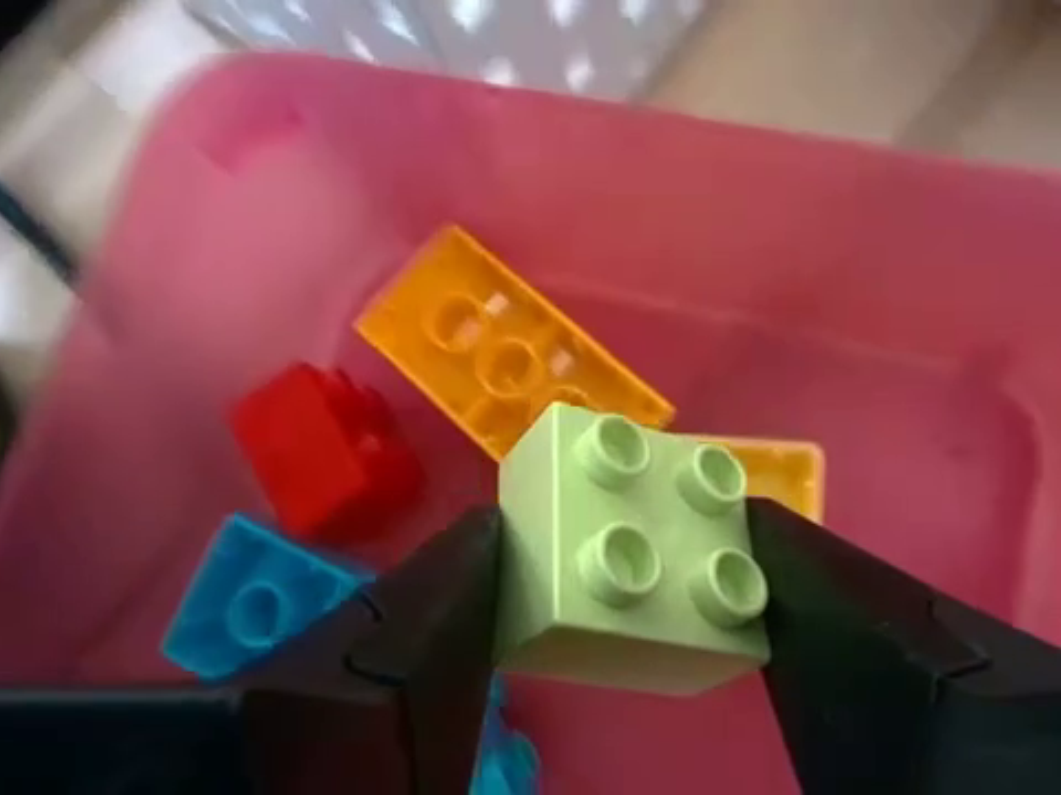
open gripper how much for the red two-stud brick at pixel (328, 453)?
Answer: 3.0 cm
What's the light green brick at pixel (633, 592)'s width?
Answer: 3.1 cm
How far away from the viewer does the light green brick at pixel (633, 592) sit?
Answer: 8.2 cm
